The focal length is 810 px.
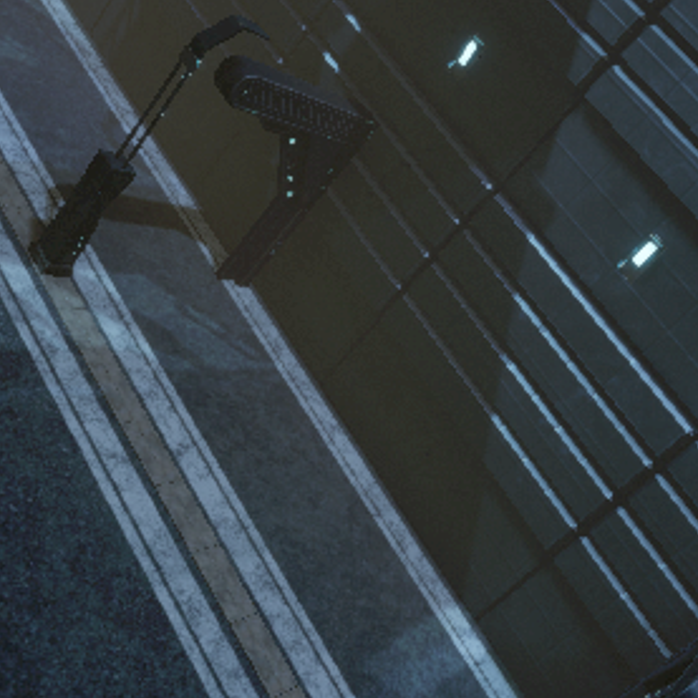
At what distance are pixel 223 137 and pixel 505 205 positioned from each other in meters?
7.98

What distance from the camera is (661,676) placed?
12363 mm

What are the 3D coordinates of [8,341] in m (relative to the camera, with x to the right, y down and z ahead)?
(-5.10, -0.13, 14.01)

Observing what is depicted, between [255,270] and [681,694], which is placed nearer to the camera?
[681,694]

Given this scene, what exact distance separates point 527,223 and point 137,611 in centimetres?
918

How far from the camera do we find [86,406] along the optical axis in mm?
13961

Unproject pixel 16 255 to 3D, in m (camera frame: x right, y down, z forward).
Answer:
(-5.54, -1.63, 15.55)

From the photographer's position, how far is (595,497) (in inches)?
544

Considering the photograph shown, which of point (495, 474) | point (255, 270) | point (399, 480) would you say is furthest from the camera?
point (255, 270)

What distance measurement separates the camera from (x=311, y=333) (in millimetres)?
18329

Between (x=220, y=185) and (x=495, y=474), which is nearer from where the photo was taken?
(x=495, y=474)

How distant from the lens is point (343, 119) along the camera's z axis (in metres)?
16.2

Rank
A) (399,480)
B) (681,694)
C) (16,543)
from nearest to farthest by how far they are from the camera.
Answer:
1. (681,694)
2. (16,543)
3. (399,480)

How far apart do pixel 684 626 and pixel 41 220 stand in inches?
542

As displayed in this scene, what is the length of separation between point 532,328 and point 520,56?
17.1ft

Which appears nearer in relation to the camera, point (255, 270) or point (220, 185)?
point (255, 270)

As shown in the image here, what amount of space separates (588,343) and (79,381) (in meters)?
8.49

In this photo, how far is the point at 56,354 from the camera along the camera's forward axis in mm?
14399

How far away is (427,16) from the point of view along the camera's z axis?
16.3m

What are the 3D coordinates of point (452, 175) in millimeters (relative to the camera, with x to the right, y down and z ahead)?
(2087, -3422, 15727)

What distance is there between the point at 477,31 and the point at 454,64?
2.52 ft

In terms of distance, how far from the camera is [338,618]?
1380 centimetres

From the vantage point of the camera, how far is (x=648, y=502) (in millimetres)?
13187
